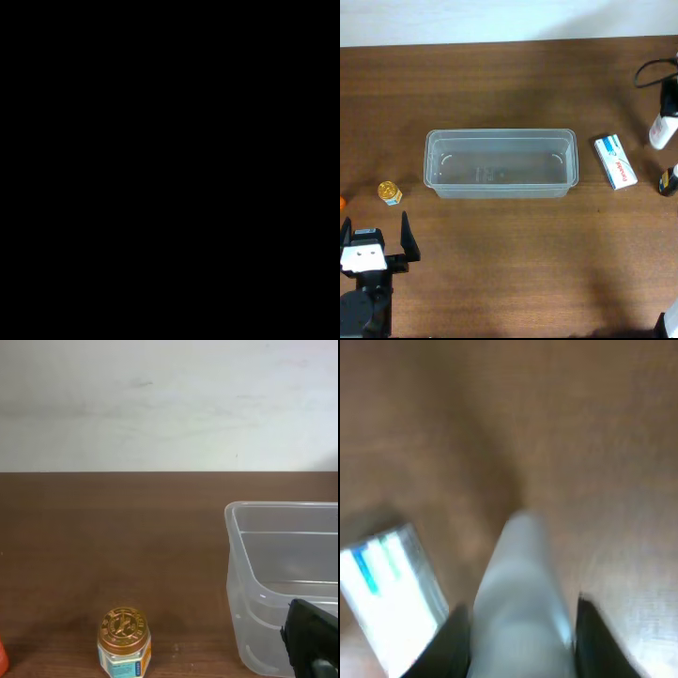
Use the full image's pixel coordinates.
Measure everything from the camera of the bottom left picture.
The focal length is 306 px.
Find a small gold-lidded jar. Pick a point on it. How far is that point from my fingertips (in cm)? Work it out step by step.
Where the fingertips would meet: at (138, 617), depth ~ 9.5 cm
Small gold-lidded jar: at (123, 641), depth ~ 23.3 cm
Forward = object depth - fingertip depth = 23.3 - 9.5 = 13.8 cm
Right of the fingertips ~ -1.3 cm
Down from the fingertips ~ 6.7 cm
Straight-line distance = sqrt(forward**2 + right**2 + down**2) = sqrt(13.8**2 + (-1.3)**2 + 6.7**2) = 15.4 cm
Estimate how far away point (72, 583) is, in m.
0.361
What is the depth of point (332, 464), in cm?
61.0
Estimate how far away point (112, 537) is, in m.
0.441
